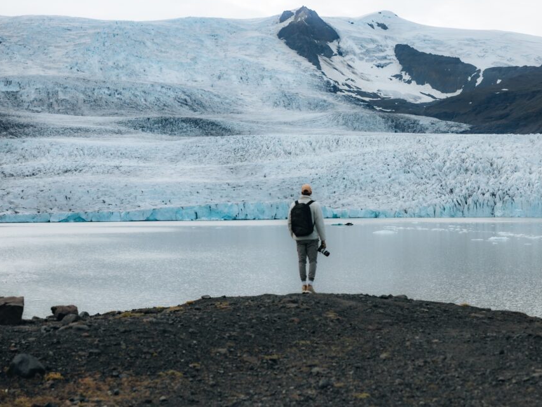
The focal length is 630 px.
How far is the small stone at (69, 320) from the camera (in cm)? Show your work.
Opposite edges: (60, 323), (79, 315)
Real span ≈ 20.5 cm
Span in the image = √((79 − 60)² + (323 − 315)²) = 21 px
Distance = focal length × real span / span in the image = 630 × 20.5 / 21 = 615.0 cm
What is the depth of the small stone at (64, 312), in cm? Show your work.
Opposite edges: (52, 314), (77, 307)
Real span ≈ 30.0 cm
Span in the image = √((77 − 52)² + (314 − 307)²) = 26 px
Distance = focal length × real span / span in the image = 630 × 30.0 / 26 = 726.9 cm
